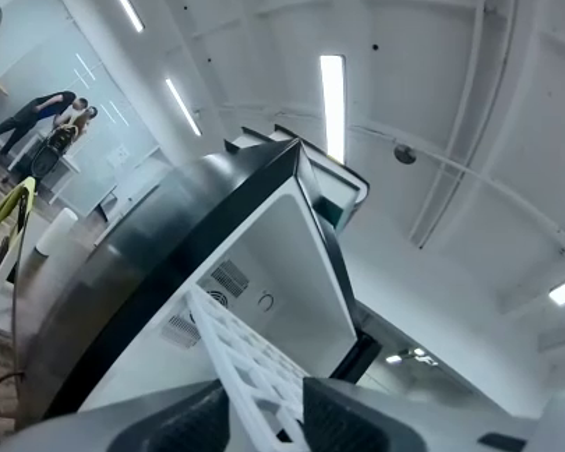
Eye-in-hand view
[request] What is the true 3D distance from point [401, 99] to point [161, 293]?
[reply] 2.8 m
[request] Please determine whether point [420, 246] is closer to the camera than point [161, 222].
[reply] No
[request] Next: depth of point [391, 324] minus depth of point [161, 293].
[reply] 2.3 m
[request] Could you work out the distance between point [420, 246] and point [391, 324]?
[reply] 1.2 m
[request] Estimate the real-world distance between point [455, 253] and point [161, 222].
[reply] 3.4 m
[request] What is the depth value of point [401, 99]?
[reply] 2.1 m
